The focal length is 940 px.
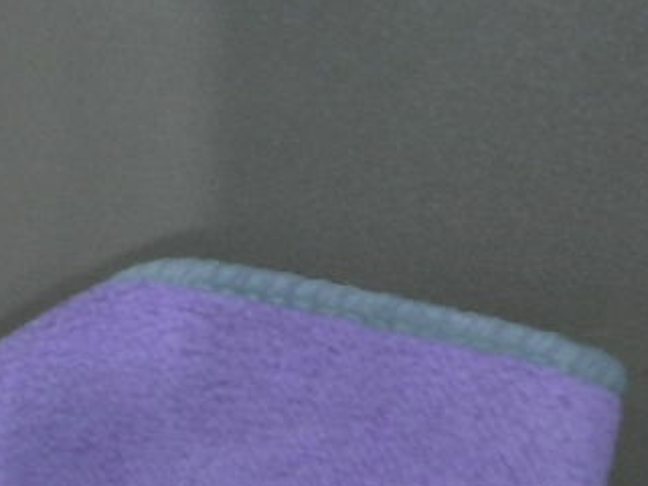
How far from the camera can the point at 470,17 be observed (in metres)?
0.163

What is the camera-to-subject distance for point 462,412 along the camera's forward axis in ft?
0.520

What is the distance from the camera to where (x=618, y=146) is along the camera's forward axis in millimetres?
161

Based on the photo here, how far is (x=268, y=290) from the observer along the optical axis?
16.5cm

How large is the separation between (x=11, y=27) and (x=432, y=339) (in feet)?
0.304

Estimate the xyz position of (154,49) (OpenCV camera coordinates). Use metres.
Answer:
(-0.030, -0.034, 0.169)

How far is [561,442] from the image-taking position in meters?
0.156

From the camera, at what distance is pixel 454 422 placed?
158 millimetres

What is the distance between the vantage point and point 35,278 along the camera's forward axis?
0.173 metres

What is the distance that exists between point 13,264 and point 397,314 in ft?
0.233

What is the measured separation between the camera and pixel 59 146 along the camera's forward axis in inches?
6.74

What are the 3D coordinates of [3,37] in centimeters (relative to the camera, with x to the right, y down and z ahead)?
(-5.7, -3.6, 17.2)

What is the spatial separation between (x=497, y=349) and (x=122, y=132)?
0.251 feet

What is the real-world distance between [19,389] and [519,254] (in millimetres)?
92

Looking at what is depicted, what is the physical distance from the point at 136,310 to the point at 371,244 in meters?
0.043

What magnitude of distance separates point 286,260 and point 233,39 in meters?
0.039

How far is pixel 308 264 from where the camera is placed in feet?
0.548

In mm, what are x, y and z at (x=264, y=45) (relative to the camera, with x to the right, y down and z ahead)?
(-10, -34, 167)
